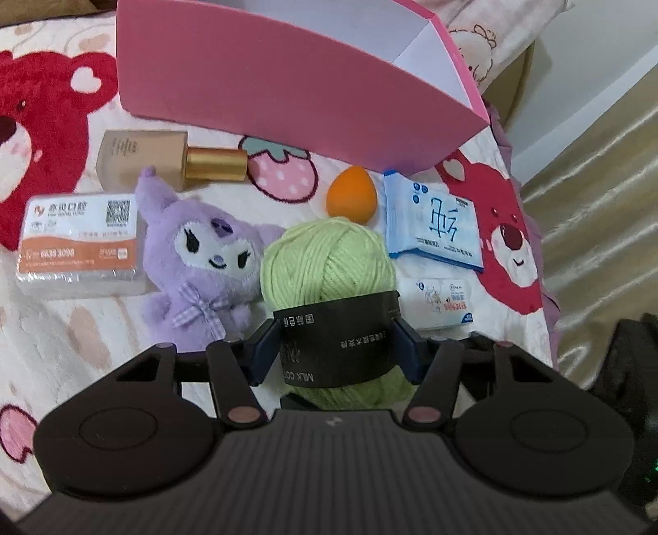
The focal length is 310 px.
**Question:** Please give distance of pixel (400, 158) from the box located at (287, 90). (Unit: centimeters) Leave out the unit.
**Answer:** 12.1

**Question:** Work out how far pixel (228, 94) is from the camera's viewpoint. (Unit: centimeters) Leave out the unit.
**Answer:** 17.4

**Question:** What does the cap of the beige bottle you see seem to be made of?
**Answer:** It seems to be made of shiny gold-coloured metal or metal-look plastic.

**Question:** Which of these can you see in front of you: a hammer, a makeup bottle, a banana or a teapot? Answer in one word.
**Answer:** Bottle

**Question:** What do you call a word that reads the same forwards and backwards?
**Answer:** A palindrome

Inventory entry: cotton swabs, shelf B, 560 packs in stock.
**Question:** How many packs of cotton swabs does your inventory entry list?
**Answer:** 560 packs

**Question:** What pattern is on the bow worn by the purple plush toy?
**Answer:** The bow has a checked pattern in purple and white.

